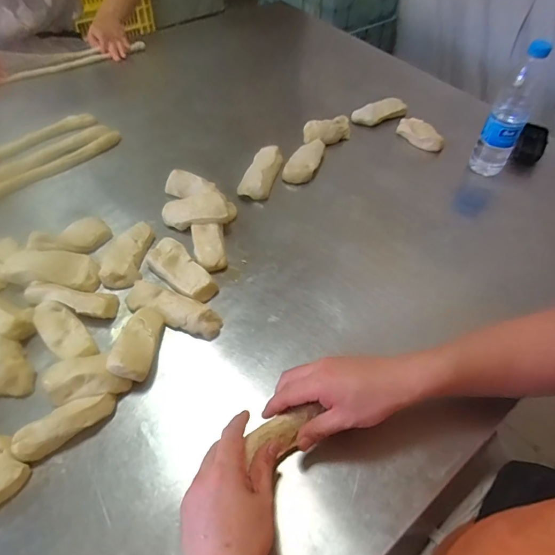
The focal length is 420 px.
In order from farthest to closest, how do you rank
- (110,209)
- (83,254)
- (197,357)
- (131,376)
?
(110,209)
(83,254)
(197,357)
(131,376)

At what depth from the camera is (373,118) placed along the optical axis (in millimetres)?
857

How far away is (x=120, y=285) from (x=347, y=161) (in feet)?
1.494

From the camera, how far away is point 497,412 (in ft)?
1.634

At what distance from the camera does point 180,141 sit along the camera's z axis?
82.0 cm

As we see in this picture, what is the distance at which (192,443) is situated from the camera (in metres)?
0.485

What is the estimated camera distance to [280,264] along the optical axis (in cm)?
64.8

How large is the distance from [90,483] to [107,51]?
3.117 ft

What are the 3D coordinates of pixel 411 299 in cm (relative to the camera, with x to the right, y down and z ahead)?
(19.9, 3.3, 60.9)

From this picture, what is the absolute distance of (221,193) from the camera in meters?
0.700

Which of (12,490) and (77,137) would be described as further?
(77,137)

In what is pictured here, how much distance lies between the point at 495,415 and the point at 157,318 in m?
0.447

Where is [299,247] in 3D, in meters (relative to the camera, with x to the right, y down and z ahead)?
(0.035, -0.047, 0.667)

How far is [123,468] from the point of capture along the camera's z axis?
0.467 meters

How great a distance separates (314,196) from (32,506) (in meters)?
0.575

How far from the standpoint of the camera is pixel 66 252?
62.2cm

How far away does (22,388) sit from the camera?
0.518m

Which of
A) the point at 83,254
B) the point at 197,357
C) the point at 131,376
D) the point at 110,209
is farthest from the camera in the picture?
the point at 110,209

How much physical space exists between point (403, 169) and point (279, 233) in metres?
0.287

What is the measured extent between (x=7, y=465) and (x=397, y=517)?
41.2 centimetres

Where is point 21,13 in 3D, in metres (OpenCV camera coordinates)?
(-0.617, -0.638, 1.051)

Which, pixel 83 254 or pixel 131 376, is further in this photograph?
pixel 83 254
